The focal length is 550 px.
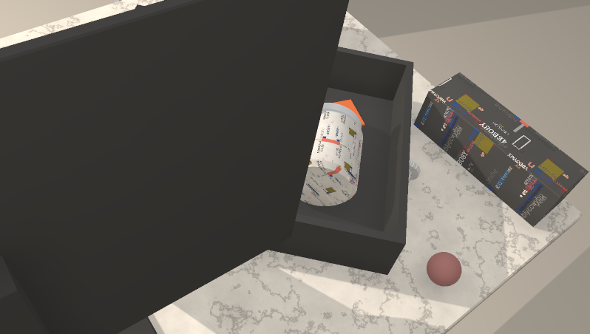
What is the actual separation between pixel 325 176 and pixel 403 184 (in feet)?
0.300

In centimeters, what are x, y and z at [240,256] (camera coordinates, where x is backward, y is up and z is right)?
(-52.4, -8.6, -5.2)

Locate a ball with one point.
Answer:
[443,269]

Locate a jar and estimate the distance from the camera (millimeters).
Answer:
[334, 157], 632 millimeters

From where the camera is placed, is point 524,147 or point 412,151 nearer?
point 524,147

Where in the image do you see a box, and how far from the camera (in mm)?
(498, 148), 705 mm

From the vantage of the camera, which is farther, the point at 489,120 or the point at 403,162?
the point at 489,120

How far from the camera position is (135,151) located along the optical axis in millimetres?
319

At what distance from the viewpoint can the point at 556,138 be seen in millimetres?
1997

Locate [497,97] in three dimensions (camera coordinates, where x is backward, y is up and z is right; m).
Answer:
(-2.090, 0.262, 0.770)

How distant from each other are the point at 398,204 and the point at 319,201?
10.3 cm

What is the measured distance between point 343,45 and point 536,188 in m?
0.379

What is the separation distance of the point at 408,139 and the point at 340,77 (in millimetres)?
173

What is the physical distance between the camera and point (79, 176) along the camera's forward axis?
1.003 ft

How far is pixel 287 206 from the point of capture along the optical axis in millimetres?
504

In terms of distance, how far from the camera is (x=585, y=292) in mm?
1621

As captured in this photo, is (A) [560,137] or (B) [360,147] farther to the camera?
(A) [560,137]

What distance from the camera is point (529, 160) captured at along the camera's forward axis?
0.697m

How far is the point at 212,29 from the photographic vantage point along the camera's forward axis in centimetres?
28.5

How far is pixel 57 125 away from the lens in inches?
10.59
